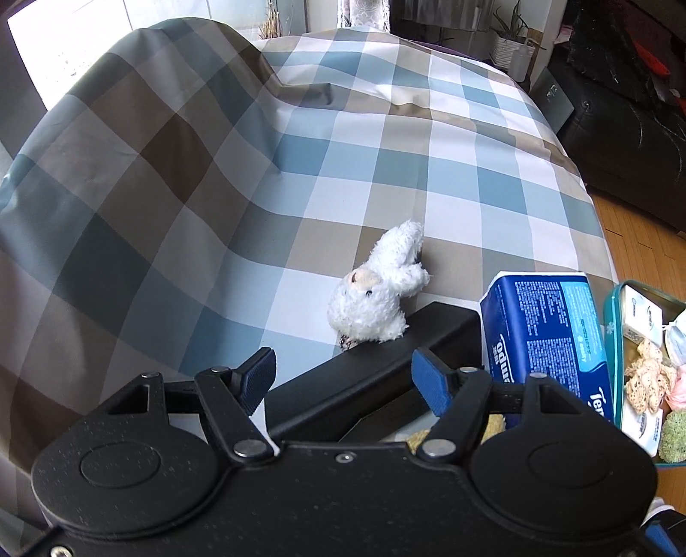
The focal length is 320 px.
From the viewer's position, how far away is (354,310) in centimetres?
22.1

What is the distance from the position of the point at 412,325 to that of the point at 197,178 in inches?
8.48

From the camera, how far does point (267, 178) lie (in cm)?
33.0

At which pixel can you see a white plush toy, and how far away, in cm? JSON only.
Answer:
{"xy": [377, 296], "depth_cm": 21.9}

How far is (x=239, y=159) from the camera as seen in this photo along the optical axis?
0.989 feet

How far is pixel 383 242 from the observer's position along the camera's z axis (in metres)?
0.243

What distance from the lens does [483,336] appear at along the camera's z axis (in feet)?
0.826

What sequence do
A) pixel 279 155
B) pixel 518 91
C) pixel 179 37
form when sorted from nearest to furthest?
pixel 179 37, pixel 279 155, pixel 518 91

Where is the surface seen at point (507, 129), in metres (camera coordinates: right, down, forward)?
(0.234, -0.219, 0.387)

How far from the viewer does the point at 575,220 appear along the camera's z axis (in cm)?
31.5

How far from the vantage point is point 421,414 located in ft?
0.722

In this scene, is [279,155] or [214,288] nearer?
[214,288]

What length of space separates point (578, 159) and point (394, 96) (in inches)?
28.98

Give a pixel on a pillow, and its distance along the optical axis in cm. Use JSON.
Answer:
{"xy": [129, 172], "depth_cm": 18.3}

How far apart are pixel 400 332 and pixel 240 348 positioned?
0.427 ft

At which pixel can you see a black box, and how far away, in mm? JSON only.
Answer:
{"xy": [369, 381], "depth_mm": 187}

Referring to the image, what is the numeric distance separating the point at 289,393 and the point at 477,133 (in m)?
0.376

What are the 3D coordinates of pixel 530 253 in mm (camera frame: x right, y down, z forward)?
(189, -27, 291)

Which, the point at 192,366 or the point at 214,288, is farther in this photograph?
the point at 214,288

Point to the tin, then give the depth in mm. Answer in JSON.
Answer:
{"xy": [611, 343], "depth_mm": 227}

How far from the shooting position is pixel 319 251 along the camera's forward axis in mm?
296
